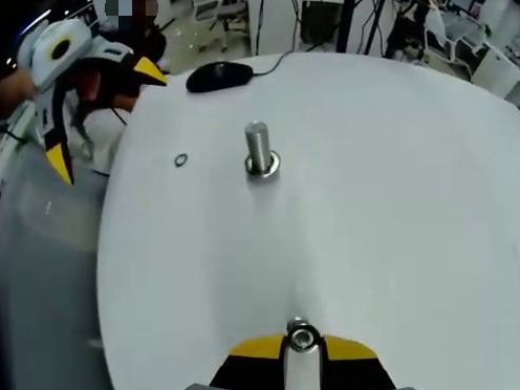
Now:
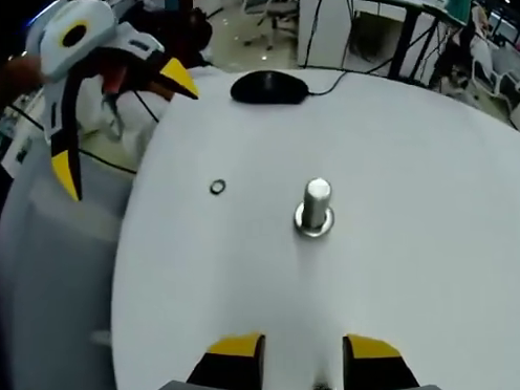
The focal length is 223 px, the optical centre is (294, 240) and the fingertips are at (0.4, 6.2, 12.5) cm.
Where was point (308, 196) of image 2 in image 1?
[249, 137]
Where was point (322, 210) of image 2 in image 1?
[266, 149]
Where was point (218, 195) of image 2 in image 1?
[182, 166]
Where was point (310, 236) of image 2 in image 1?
[261, 177]
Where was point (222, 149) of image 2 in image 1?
[183, 130]
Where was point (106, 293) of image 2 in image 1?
[92, 290]
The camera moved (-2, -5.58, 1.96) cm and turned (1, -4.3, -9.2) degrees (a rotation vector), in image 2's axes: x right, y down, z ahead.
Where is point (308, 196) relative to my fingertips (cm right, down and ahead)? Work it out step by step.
Same point in image 1: (249, 137)
Lens distortion: too large to triangulate
Estimated depth ≈ 15.4 cm
Right of the camera = (x - centre x) · depth / focal length = (308 - 294) · 15.4 / 223 = 1.0 cm
Down from the camera = (y - centre y) · depth / focal length = (196 - 240) · 15.4 / 223 = -3.0 cm
Offset = (right, down, depth) - fingertips = (1.0, -3.0, 15.4) - (0.4, 6.2, 12.5) = (0.6, -9.2, 2.9) cm
Between the fingers? no
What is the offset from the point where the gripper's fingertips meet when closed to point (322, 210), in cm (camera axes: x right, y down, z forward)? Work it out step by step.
Same point in image 1: (266, 149)
Lens distortion: too large to triangulate
Estimated depth ≈ 16.7 cm
Right of the camera = (x - centre x) · depth / focal length = (322 - 294) · 16.7 / 223 = 2.1 cm
Down from the camera = (y - centre y) · depth / focal length = (210 - 240) · 16.7 / 223 = -2.2 cm
Offset = (right, down, depth) - fingertips = (2.1, -2.2, 16.7) - (0.4, 6.2, 12.5) = (1.7, -8.4, 4.2) cm
Between the fingers? no
